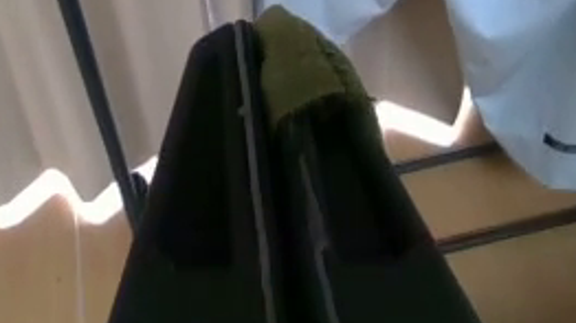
What distance separates the spot at pixel column 563, row 130 from the spot at pixel column 535, row 198, in mm? Roughly is fine. Answer: 373
Distance from camera to the spot at pixel column 574, row 231: does it exceed 2600 millimetres? (yes/no) Answer: No
quick check: the spot at pixel column 306, row 3 or the spot at pixel column 278, row 69 closer to cam? Answer: spot at pixel column 278, row 69
